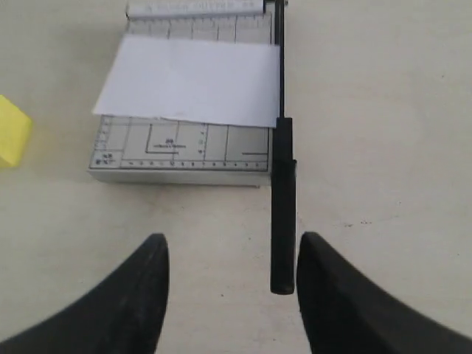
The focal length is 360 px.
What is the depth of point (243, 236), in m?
0.345
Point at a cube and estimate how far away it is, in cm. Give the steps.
Pixel: (15, 123)
Endpoints: (16, 106), (16, 165)
Apparent size = 165 - 106 = 59 px
Real size: about 6.4 cm
Depth = focal length * real size / apparent size = 360 * 6.4 / 59 = 39.1 cm
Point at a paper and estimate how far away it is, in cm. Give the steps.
Pixel: (217, 82)
Endpoints: (109, 74), (279, 87)
Apparent size = sqrt((279 - 109)^2 + (87 - 74)^2) = 170 px
Real size: about 18.6 cm
Depth = focal length * real size / apparent size = 360 * 18.6 / 170 = 39.4 cm
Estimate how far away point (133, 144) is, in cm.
35.8
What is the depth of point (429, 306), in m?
0.304
